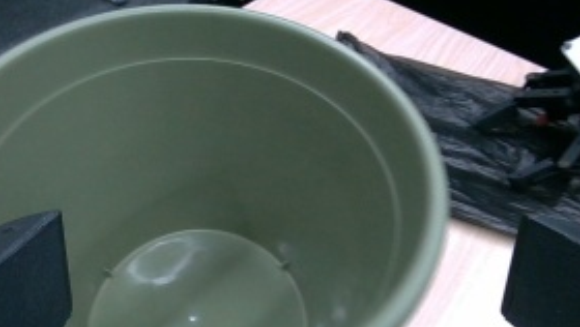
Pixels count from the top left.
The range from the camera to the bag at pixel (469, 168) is 0.48 m.
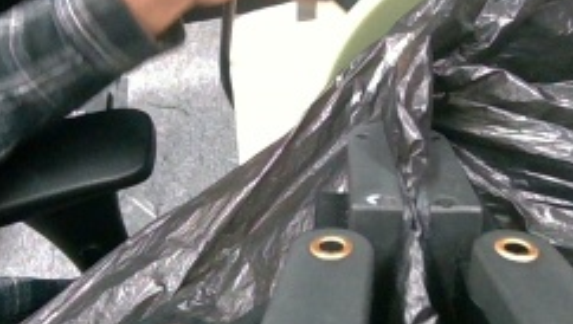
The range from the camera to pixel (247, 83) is 0.49 m.
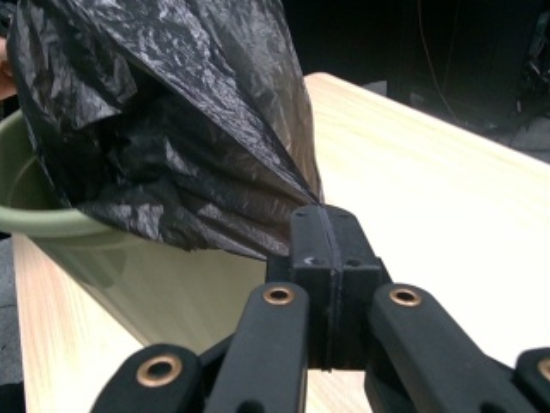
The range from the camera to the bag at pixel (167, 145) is 0.15 m.
